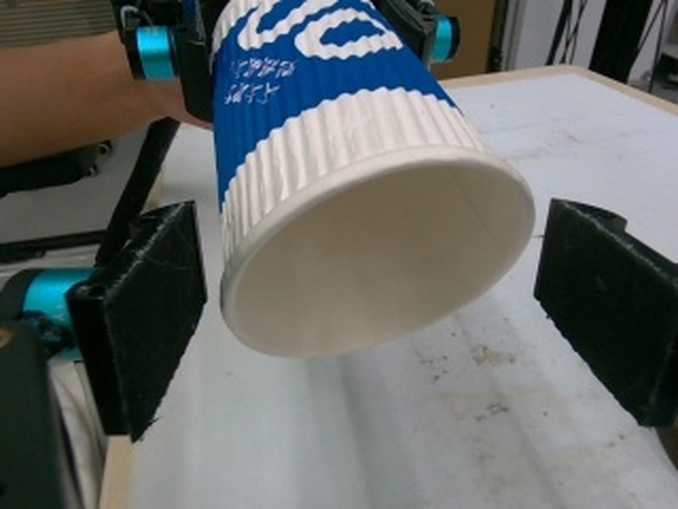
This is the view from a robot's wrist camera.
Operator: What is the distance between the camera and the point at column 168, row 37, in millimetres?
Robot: approximately 138 mm
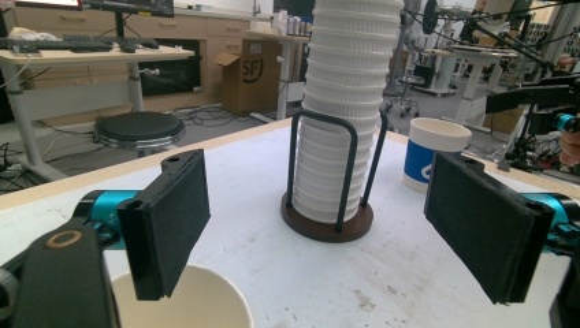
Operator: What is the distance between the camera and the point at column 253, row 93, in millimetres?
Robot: approximately 2669 mm
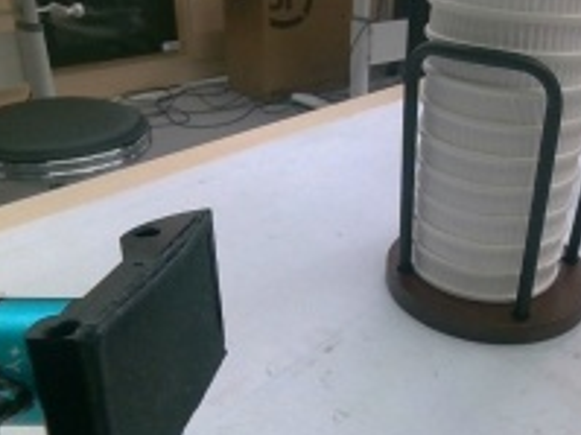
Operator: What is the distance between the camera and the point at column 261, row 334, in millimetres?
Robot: approximately 295 mm
